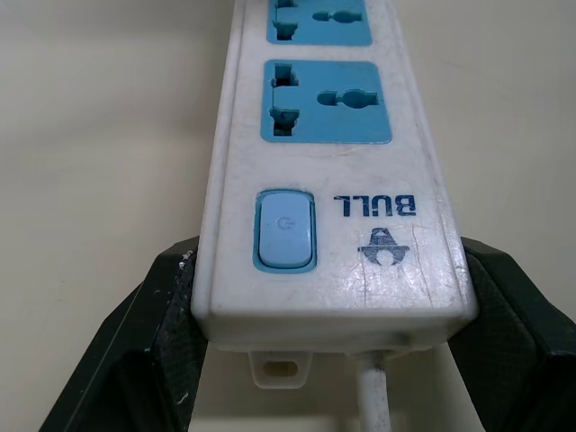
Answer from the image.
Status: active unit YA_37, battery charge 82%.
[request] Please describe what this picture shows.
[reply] A worn white power strip with blue socket panels and a light blue power button is positioned between two black gripper fingers above a pale surface.
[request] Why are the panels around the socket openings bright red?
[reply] The panels around the socket openings are not red; they are blue.
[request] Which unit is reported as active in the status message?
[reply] The active unit is YA_37.
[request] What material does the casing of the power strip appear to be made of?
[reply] Hard plastic
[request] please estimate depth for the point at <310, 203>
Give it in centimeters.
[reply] 7.9
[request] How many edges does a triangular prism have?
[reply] A triangular prism has nine edges.
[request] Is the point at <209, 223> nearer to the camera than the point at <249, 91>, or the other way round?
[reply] point at <209, 223>
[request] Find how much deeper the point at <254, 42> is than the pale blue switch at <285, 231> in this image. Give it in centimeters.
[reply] 3.6
